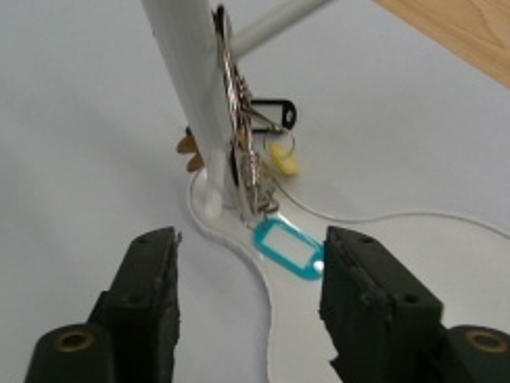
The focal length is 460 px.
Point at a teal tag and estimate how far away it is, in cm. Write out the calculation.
Pixel: (287, 248)
Endpoints: (278, 265), (302, 231)
Size in pixels = sqrt((302 - 278)**2 + (265 - 231)**2) = 42 px
True size ~ 2.5 cm
Depth = focal length * true size / size in pixels = 460 * 2.5 / 42 = 27.4 cm
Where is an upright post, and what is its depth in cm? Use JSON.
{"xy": [189, 72], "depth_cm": 16.2}
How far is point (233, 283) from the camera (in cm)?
27.9
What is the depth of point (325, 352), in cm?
24.6
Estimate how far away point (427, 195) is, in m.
0.27
